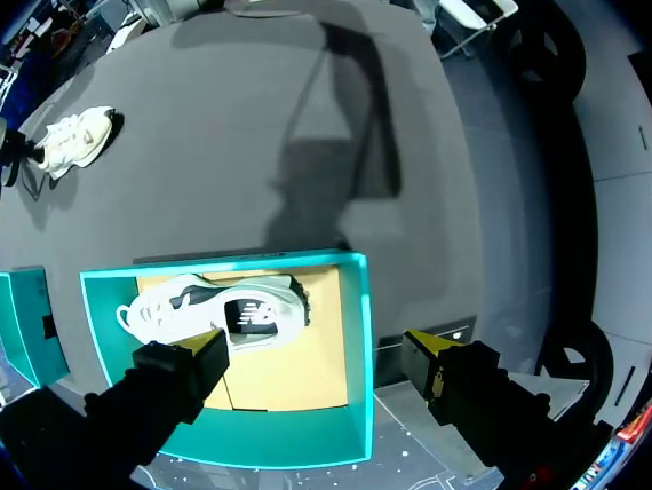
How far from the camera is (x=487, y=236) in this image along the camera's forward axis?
1.294 metres

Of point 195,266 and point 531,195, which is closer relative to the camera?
point 195,266

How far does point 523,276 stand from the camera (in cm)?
132.7

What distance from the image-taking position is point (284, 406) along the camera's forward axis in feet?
1.173

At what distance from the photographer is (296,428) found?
12.28 inches

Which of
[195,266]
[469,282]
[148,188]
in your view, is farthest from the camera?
[469,282]

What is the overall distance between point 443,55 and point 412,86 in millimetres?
1612

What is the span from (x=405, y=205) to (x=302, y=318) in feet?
0.806

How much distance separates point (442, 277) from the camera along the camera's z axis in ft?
1.293

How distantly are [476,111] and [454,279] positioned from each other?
1576 millimetres

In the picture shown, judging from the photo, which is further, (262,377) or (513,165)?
(513,165)

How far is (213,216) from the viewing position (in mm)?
351

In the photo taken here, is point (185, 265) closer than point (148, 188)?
Yes

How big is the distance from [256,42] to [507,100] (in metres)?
2.071

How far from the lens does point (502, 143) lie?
4.274 ft

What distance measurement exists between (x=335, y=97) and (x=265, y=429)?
1.894 ft

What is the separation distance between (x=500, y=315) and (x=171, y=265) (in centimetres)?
180.9

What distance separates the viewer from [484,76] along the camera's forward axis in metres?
1.297

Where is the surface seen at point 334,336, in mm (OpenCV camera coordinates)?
(14, 145, 369)

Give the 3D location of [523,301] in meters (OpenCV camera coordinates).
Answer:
(1.473, 0.420, 1.326)

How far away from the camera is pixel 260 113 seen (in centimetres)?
35.6

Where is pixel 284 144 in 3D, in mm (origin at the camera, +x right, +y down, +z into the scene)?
(-67, -160, 362)

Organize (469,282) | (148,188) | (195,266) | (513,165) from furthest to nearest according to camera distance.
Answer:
(513,165)
(469,282)
(148,188)
(195,266)
